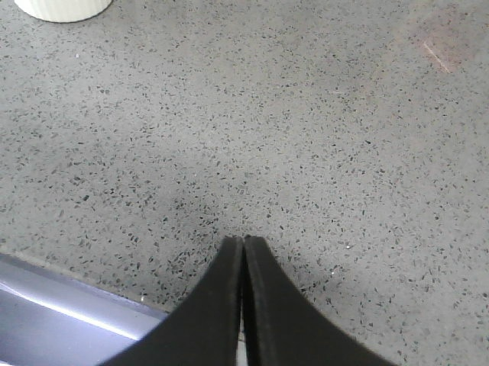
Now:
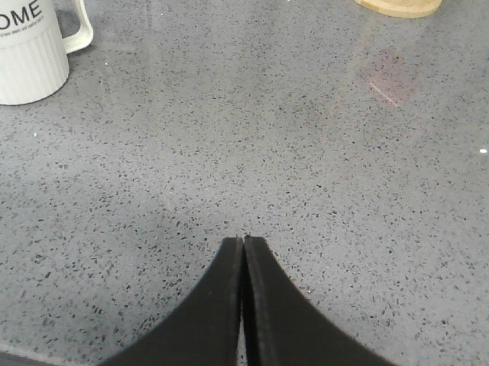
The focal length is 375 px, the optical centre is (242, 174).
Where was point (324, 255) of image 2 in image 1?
[366, 212]
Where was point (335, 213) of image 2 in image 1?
[382, 171]
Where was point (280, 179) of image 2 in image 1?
[326, 131]
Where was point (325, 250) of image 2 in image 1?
[368, 208]
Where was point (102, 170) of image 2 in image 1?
[144, 100]
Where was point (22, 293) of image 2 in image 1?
[60, 212]
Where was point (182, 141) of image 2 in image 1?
[228, 79]
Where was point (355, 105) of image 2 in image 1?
[415, 60]
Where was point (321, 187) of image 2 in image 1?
[370, 144]
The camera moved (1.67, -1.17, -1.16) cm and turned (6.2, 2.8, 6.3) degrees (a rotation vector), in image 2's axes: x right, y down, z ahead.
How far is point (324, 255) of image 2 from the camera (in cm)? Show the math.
In image 1: (366, 212)
Lens distortion: small
With the camera's turn undone = (366, 212) rotated by (-6.2, -2.8, -6.3) degrees = (353, 240)
Parallax in x = 353 - 324 = 29 px
Pixels from centre = 353 - 242 = 111 px
Depth = (focal length * move right - pixels from centre * move ahead) / parallax = (375 * 1.67 - 111 * (-1.16)) / 29 = (626.25 - (-128.76)) / 29 = 755.01 / 29 = 26.0 cm
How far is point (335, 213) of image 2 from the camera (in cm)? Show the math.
In image 1: (382, 171)
Lens distortion: small
With the camera's turn undone = (382, 171) rotated by (-6.2, -2.8, -6.3) degrees = (363, 197)
Parallax in x = 363 - 335 = 28 px
Pixels from centre = 363 - 242 = 121 px
Depth = (focal length * move right - pixels from centre * move ahead) / parallax = (375 * 1.67 - 121 * (-1.16)) / 28 = (626.25 - (-140.36)) / 28 = 766.61 / 28 = 27.4 cm
